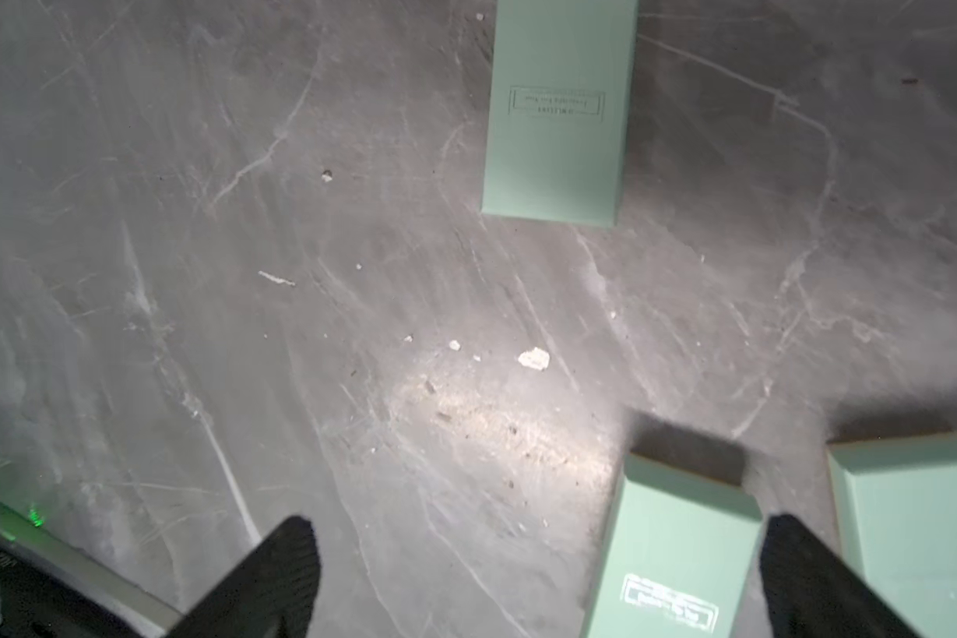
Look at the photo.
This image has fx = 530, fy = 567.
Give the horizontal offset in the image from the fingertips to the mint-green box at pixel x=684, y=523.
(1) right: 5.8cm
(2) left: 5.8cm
1
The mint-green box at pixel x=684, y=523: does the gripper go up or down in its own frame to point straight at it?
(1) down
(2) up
1
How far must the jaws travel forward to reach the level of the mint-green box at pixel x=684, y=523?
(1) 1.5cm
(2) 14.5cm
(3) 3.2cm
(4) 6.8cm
4
